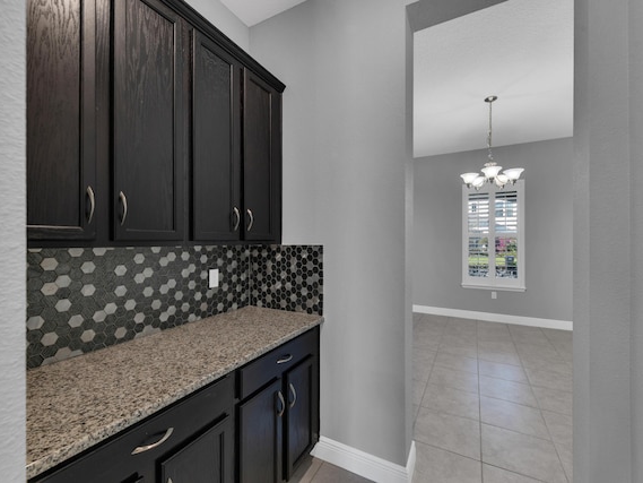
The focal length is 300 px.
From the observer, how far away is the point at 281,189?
2.07 metres

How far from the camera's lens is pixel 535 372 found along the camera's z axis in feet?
10.4

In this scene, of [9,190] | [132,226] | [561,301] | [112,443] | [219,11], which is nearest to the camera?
[9,190]

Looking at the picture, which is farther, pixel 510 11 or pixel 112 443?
pixel 510 11

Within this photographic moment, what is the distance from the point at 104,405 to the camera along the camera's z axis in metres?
0.91

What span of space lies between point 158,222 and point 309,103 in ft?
4.10

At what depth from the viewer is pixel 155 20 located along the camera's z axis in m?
1.28

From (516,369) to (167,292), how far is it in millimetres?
3556

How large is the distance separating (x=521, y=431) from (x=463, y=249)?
137 inches

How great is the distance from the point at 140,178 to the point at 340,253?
1.14m

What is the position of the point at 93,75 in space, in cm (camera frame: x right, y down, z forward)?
(-82, -59, 106)

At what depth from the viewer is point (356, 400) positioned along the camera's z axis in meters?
1.82

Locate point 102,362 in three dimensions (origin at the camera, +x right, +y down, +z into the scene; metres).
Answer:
(-0.90, 0.50, 1.22)

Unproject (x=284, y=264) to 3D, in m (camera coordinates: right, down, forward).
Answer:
(-0.26, 0.16, 2.08)

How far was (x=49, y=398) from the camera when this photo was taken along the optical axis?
94 cm

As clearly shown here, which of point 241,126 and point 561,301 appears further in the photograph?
point 561,301

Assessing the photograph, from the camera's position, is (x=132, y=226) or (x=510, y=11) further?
(x=510, y=11)

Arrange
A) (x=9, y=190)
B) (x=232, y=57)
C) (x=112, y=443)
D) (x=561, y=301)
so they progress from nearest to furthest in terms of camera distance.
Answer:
(x=9, y=190)
(x=112, y=443)
(x=232, y=57)
(x=561, y=301)

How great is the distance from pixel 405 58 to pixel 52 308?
2083 millimetres

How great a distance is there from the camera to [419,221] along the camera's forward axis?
5632 mm

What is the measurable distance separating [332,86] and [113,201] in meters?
1.43

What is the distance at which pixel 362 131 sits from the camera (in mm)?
1800

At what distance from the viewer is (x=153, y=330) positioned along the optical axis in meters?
1.59
